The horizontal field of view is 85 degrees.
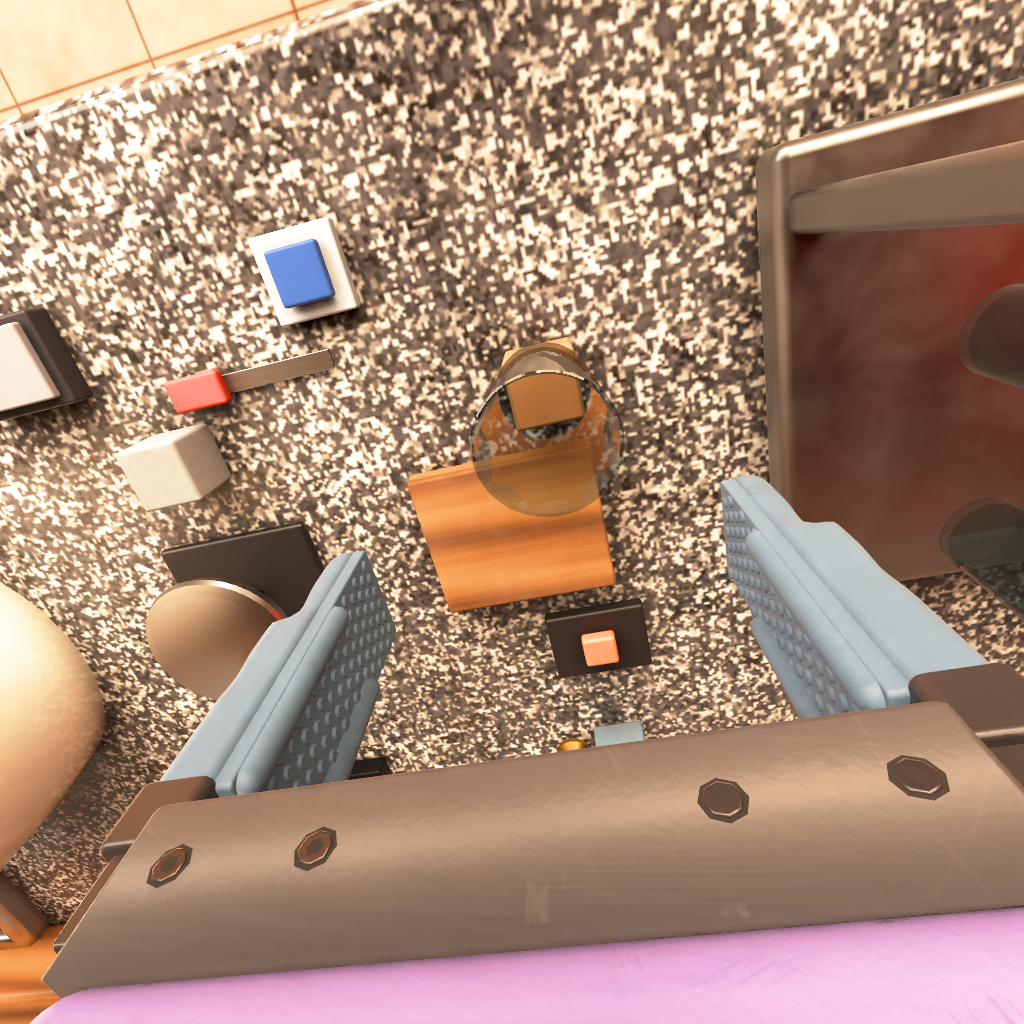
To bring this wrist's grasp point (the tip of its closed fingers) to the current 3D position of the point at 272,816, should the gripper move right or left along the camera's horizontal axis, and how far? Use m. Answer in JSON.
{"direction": "left", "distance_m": 0.037}

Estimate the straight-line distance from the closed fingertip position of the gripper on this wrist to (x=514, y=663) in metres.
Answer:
0.42

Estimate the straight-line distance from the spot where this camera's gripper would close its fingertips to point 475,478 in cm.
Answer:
29.5

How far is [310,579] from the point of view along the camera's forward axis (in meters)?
0.51

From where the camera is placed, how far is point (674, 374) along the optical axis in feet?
1.39

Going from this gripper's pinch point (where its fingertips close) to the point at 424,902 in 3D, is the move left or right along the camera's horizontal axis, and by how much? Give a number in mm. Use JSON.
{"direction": "left", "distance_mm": 17}

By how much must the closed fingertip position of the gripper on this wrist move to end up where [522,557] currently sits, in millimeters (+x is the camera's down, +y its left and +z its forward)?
(25, 0, 319)

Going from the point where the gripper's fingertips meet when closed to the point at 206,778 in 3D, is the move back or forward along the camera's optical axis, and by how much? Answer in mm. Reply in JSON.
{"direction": "back", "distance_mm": 66}

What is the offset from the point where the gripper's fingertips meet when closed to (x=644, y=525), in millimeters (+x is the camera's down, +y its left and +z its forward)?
(-2, -105, 326)

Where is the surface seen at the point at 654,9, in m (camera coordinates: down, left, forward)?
(-0.300, -0.085, 0.332)

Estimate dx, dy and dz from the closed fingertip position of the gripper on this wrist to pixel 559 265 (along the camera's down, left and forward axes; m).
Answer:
(-0.188, -0.024, 0.241)

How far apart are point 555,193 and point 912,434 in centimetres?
30.1

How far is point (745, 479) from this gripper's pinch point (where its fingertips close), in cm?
5.5

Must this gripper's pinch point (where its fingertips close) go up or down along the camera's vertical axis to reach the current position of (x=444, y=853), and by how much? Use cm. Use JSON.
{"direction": "down", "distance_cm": 2.1}

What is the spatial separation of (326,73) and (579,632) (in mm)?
457

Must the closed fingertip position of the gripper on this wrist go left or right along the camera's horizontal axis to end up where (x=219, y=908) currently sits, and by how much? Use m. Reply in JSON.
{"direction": "left", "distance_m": 0.039}

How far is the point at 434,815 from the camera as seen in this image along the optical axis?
6.1cm

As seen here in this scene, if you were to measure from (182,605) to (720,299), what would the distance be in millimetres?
467

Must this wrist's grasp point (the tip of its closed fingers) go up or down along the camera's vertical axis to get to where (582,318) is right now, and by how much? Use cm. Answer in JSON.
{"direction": "up", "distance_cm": 15.5}

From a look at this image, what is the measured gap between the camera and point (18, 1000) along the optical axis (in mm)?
699
